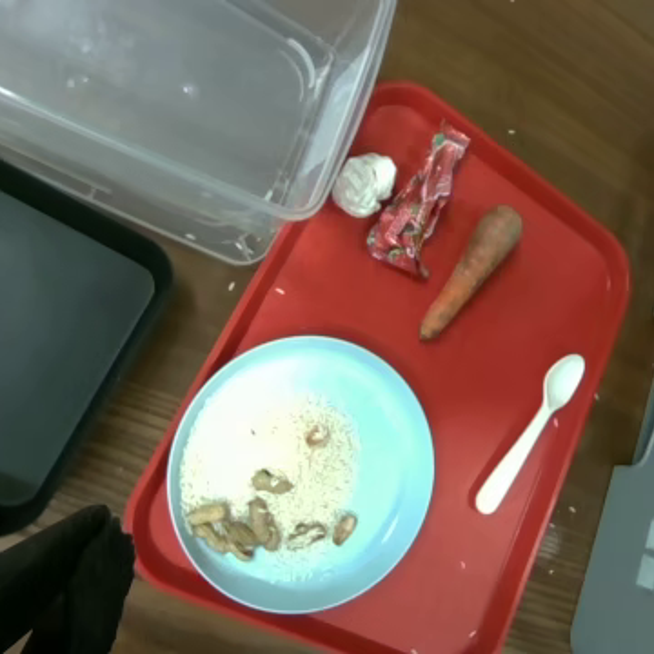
* **remaining stroke from the gripper tips to the pale blue plate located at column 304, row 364:** 29.0 cm
* **the pale blue plate side relative to gripper (left/right):** left
